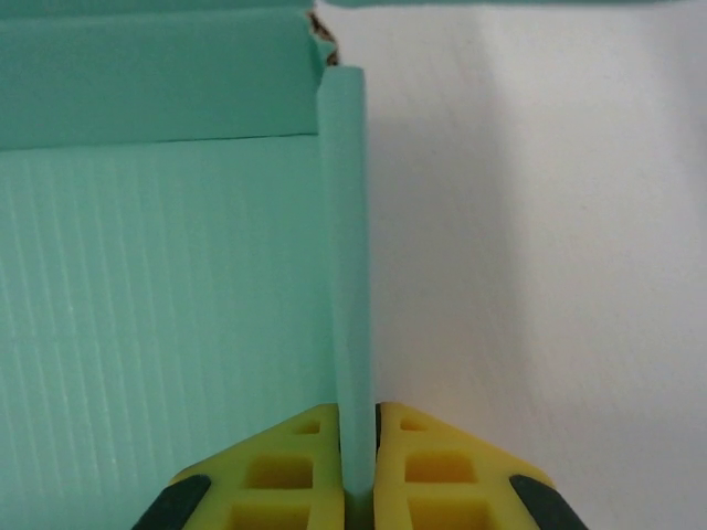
Measured from the camera, the point at (474, 283) is 0.100 m away.
The camera sees the point at (619, 231) at a depth of 0.094 m.
Seen from the camera, the point at (539, 368) lies at a depth of 0.100 m.
The estimated distance from the point at (474, 283) to the point at (619, 231) is 0.033 m.
The camera sees the point at (141, 297) at a depth of 0.107 m.
The depth of the point at (77, 398) is 0.112 m.
